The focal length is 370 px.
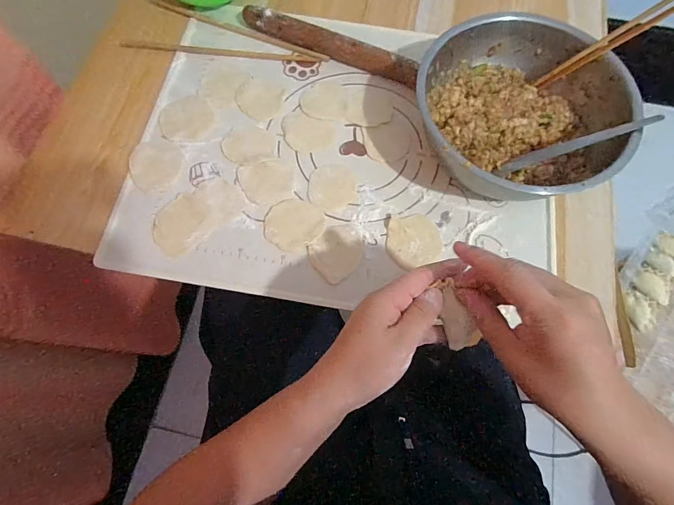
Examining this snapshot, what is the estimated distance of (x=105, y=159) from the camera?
1.507ft

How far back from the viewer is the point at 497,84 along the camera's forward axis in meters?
0.448

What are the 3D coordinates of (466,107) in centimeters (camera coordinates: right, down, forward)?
(15.7, -17.7, 44.6)

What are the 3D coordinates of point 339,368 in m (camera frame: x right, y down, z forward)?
(0.002, 0.080, 0.254)

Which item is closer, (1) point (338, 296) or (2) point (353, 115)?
(1) point (338, 296)

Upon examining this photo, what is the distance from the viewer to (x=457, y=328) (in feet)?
0.936

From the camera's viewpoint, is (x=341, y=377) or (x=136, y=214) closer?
(x=341, y=377)

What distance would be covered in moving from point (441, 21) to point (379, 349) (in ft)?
1.631

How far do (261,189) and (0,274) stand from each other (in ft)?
1.022

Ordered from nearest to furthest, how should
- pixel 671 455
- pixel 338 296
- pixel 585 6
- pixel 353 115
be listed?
pixel 671 455 < pixel 338 296 < pixel 353 115 < pixel 585 6

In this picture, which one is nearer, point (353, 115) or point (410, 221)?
point (410, 221)

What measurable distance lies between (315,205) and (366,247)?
0.077 metres

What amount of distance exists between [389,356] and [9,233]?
0.438 metres

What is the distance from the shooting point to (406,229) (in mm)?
417

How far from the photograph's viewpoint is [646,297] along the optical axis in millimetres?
476

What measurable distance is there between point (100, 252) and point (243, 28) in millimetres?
351

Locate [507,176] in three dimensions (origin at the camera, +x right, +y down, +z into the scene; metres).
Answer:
(0.198, -0.088, 0.427)

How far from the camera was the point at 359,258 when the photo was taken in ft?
1.350

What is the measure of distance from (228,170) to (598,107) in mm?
437

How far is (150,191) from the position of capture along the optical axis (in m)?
0.427

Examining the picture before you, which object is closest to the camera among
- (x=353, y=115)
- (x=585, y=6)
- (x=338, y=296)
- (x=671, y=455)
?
(x=671, y=455)

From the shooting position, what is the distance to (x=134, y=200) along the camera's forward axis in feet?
1.389

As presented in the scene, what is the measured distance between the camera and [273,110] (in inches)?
18.43
